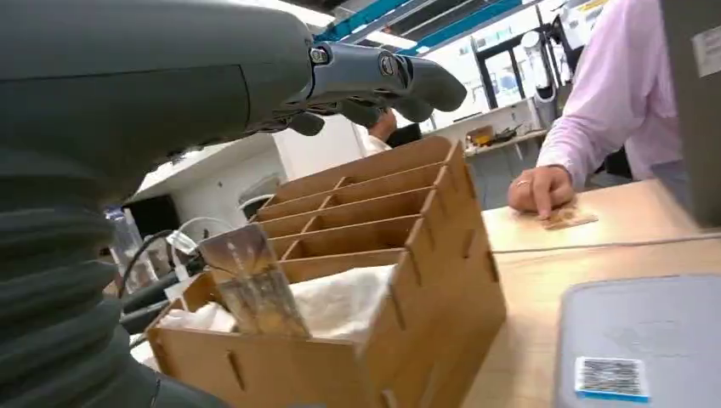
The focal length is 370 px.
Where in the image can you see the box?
(442, 280)

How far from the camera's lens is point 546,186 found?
1.684ft

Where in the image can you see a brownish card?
[252, 289]
